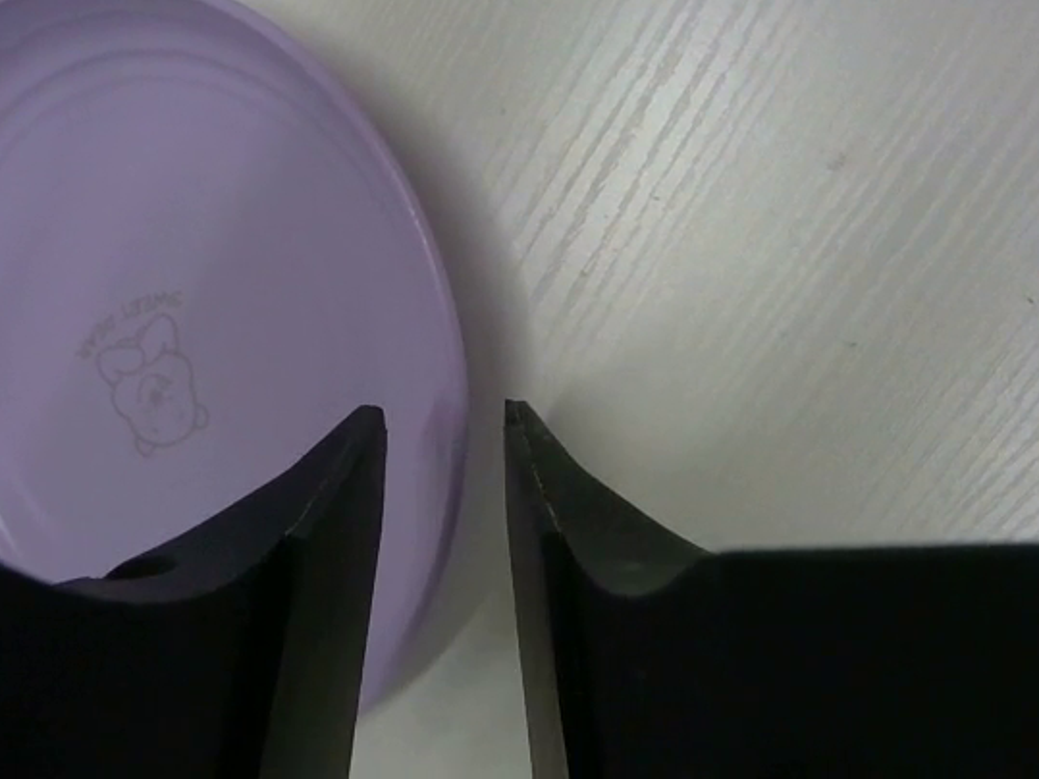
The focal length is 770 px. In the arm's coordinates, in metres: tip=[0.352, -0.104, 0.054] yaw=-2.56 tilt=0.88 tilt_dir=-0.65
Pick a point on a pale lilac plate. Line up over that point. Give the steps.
Pale lilac plate: at (143, 253)
Going straight down, the gripper lands at: (503, 394)
Error right in the image ~ -0.095 m
Error up in the image ~ 0.035 m
Image right, in the arm's axes = (cos(yaw), sin(yaw)) = (cos(-2.56), sin(-2.56)) = (-0.836, -0.549)
Image up, in the arm's axes = (-sin(yaw), cos(yaw)) = (0.549, -0.836)
Move = error right * image right + error up * image up = -0.095 * (-0.836, -0.549) + 0.035 * (0.549, -0.836) = (0.099, 0.023) m
New position = tip + move = (0.352, -0.104) + (0.099, 0.023) = (0.451, -0.081) m
Length of the move = sqrt(0.099**2 + 0.023**2) = 0.102 m
Lined up before moving (within 0.02 m)? 0.102 >= 0.02, so no
